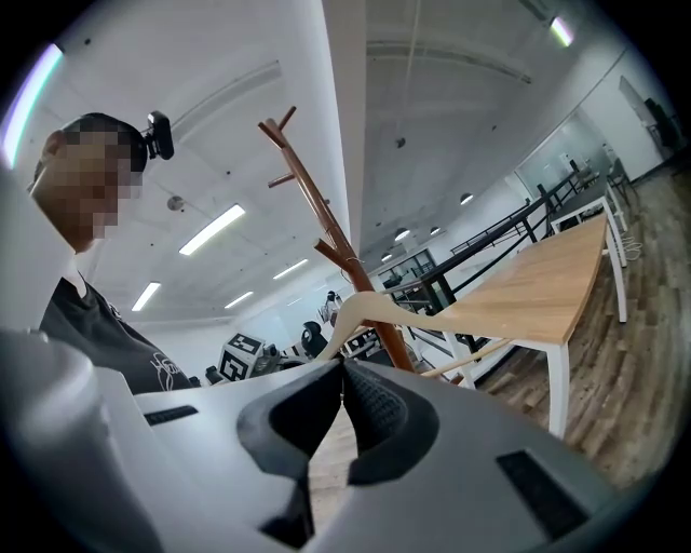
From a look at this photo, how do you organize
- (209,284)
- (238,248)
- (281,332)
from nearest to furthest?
(238,248)
(209,284)
(281,332)

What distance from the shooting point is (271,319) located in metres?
5.200

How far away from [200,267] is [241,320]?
261.9 centimetres

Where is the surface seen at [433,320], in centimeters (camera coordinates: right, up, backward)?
(12.4, -6.1, -21.1)

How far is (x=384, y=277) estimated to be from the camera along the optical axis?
5746 millimetres

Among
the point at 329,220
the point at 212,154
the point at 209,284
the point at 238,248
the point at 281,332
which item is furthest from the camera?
the point at 281,332

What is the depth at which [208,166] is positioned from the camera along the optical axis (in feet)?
5.352

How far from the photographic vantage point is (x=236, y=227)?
2951mm

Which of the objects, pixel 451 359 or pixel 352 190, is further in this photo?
pixel 352 190

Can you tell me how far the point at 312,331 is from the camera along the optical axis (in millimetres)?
1469

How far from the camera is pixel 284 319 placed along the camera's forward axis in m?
5.210

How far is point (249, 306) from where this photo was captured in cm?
526.7

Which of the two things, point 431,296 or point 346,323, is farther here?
point 431,296

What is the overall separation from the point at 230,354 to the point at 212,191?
3033 mm

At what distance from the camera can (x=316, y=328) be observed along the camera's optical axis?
154.7 cm

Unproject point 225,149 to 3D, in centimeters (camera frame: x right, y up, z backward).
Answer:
(-162.9, 172.1, -156.3)

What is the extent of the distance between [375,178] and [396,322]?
3.506 meters

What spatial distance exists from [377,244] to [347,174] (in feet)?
14.513

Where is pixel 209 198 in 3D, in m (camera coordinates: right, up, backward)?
(-2.227, 1.293, -2.065)

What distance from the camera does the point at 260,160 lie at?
201.4 centimetres

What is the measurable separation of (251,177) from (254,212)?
0.800 meters

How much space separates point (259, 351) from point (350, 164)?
1.531 meters

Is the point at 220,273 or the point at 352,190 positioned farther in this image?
the point at 220,273
